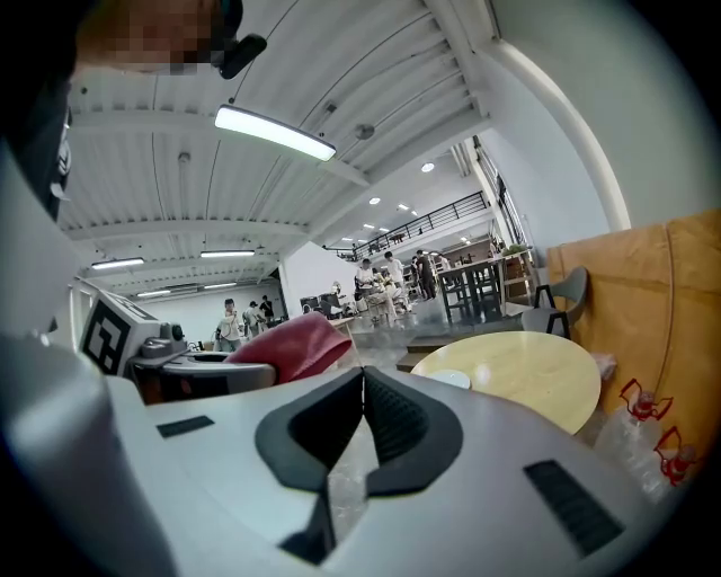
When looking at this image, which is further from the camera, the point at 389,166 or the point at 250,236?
the point at 250,236

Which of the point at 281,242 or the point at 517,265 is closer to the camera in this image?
the point at 517,265

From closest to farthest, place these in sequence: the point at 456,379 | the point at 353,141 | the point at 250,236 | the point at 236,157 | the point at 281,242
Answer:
the point at 456,379 < the point at 236,157 < the point at 353,141 < the point at 250,236 < the point at 281,242

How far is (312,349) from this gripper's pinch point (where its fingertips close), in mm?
88

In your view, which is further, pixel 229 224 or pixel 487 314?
pixel 229 224

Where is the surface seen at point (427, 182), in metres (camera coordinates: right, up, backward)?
(2.416, 3.711, -5.548)

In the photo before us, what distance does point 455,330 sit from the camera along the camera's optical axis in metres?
2.095

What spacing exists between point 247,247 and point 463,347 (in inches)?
190.52

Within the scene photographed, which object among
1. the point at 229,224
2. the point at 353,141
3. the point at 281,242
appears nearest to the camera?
the point at 353,141

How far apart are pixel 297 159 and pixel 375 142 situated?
1.053 meters

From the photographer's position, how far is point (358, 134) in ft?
4.394

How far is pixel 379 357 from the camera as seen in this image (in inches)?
99.68

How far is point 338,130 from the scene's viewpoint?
5.125 feet

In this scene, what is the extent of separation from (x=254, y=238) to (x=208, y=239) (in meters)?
1.027

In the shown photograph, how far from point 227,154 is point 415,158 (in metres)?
2.389

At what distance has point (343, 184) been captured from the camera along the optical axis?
2639 millimetres

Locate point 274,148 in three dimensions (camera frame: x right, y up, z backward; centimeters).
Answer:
(-103.7, 156.1, -153.7)

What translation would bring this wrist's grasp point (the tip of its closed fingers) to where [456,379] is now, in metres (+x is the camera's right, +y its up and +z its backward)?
(0.304, -0.257, -0.342)

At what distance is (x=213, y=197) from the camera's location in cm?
184.3

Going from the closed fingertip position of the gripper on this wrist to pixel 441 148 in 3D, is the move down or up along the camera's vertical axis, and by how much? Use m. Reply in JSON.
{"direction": "up", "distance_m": 1.877}

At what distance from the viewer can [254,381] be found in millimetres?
123

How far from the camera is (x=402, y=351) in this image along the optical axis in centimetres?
241.9

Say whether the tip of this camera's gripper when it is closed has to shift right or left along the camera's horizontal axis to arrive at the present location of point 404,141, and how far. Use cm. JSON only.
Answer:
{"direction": "right", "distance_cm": 60.3}

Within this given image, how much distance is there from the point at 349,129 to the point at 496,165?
2588 mm

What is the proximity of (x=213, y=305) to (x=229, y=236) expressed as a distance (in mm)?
2589

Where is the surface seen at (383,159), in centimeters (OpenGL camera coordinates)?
(31.9, 187.4, -225.6)

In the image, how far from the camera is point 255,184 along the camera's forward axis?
6.496ft
